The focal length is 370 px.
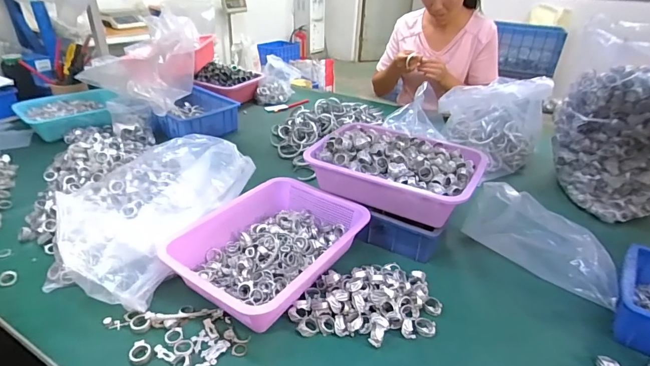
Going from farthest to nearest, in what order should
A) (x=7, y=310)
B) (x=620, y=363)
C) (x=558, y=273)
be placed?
(x=558, y=273) → (x=7, y=310) → (x=620, y=363)

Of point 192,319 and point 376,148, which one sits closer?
point 192,319

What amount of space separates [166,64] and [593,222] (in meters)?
1.166

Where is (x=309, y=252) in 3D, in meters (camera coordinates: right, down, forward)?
(-0.025, 0.114, 0.616)

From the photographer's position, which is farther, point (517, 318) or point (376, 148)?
point (376, 148)

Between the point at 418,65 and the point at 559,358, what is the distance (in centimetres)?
94.1

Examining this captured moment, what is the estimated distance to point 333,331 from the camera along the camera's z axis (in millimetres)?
522

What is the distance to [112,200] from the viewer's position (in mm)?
627

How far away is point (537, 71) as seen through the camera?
226.0 centimetres

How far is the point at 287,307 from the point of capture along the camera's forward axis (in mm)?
551

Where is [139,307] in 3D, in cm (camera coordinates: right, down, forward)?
(-25.7, 17.2, 51.9)

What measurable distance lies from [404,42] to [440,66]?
207mm

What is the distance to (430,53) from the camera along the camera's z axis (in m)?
1.289

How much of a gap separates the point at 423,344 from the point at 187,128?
0.797 metres

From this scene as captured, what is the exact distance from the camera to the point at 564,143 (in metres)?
0.839

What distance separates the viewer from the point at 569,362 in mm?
503

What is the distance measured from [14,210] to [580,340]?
1.017 metres

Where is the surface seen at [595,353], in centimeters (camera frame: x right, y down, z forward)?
(36.8, 23.2, 51.1)

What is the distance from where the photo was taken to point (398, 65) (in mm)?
1206

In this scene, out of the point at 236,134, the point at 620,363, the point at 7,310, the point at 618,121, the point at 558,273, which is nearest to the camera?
the point at 620,363

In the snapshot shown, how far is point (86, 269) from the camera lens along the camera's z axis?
518 mm

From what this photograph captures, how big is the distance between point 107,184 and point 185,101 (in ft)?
2.082

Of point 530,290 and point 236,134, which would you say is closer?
point 530,290
